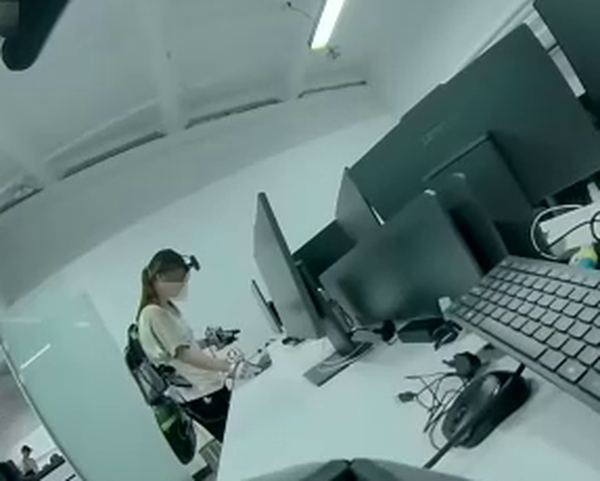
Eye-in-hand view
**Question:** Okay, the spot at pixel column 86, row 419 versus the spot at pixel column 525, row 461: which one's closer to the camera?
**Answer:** The spot at pixel column 525, row 461.

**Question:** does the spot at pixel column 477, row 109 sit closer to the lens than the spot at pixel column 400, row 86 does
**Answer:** Yep.

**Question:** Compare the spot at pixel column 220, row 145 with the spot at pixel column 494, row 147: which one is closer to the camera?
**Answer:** The spot at pixel column 494, row 147.

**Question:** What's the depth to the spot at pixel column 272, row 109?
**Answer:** Roughly 12.8 feet.

